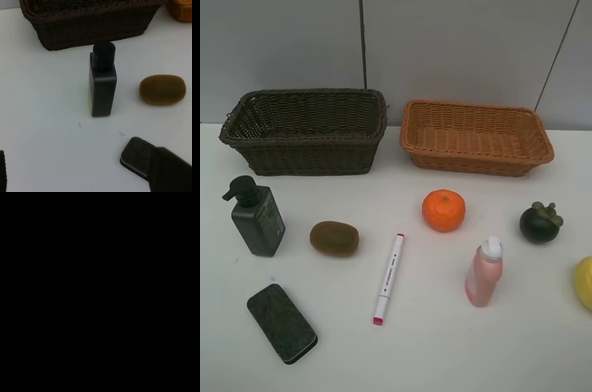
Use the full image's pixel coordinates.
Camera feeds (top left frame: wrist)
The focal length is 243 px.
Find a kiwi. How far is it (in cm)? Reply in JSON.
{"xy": [163, 90], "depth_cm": 44.0}
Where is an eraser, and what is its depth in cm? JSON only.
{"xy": [137, 155], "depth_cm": 39.1}
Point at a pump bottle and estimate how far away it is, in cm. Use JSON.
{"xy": [103, 82], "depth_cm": 36.9}
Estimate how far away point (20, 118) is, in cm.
45.8
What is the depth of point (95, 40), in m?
0.561
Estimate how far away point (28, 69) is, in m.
0.538
